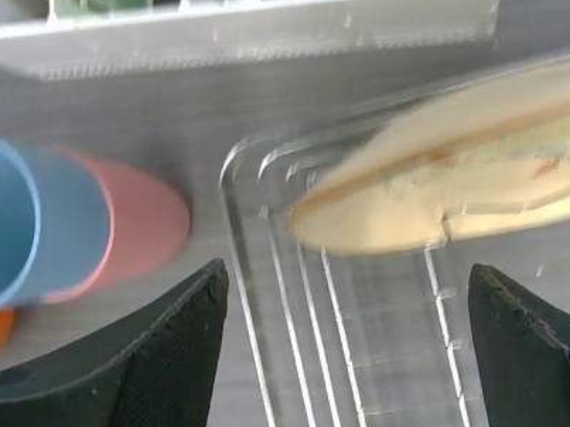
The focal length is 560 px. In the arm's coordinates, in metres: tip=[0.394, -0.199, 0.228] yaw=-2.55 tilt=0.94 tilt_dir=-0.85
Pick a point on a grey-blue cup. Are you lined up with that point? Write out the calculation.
Grey-blue cup: pixel (12, 219)
Where the gripper would land if it went straight down: (416, 253)
Error right in the picture: about -0.211 m
Error up in the picture: about 0.020 m
Picture right, in the arm's axes = (cos(yaw), sin(yaw)) = (cos(-2.55), sin(-2.55)) = (-0.830, -0.558)
Picture up, in the arm's axes = (-sin(yaw), cos(yaw)) = (0.558, -0.830)
Move = error right * picture right + error up * picture up = -0.211 * (-0.830, -0.558) + 0.020 * (0.558, -0.830) = (0.186, 0.101) m
Target = tip + move = (0.394, -0.199) + (0.186, 0.101) = (0.580, -0.098) m
Distance to move = sqrt(0.186^2 + 0.101^2) = 0.212 m
Lined up (within 0.02 m)? 0.212 >= 0.02, so no
